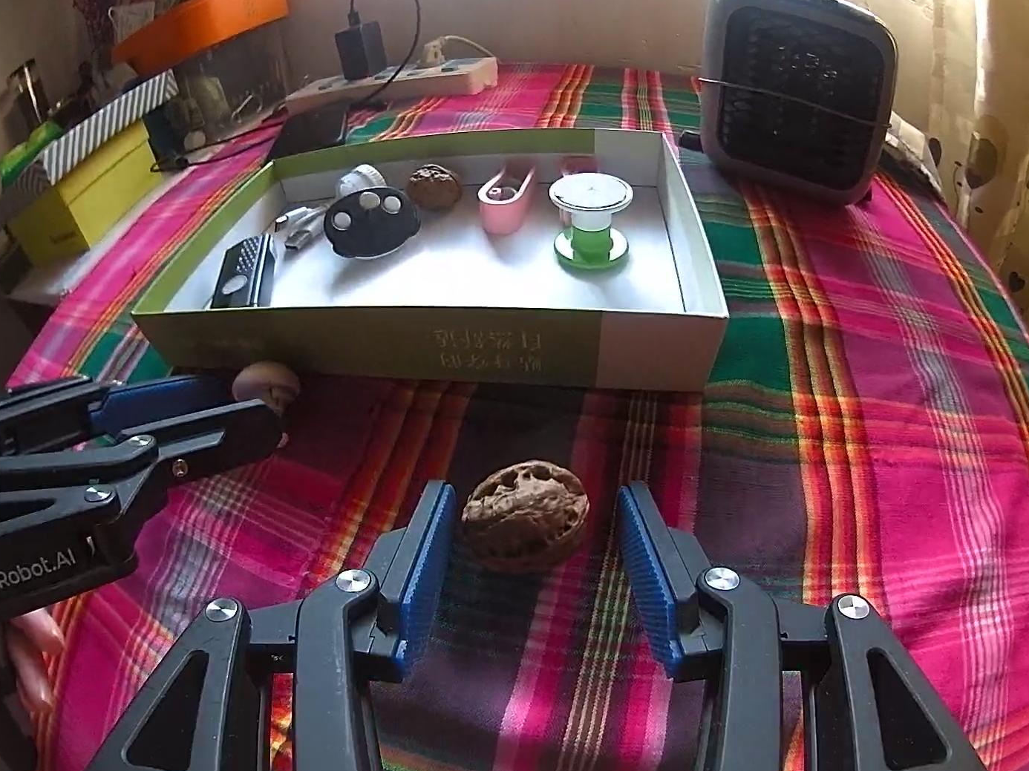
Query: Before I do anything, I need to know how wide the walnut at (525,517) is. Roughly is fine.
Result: From the image, the width of the walnut at (525,517) is estimated at 30 millimetres.
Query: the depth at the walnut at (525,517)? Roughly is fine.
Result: In camera coordinates, the walnut at (525,517) has a depth of 101 millimetres.
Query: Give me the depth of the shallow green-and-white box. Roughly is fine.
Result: In this image, the depth of the shallow green-and-white box is roughly 133 millimetres.
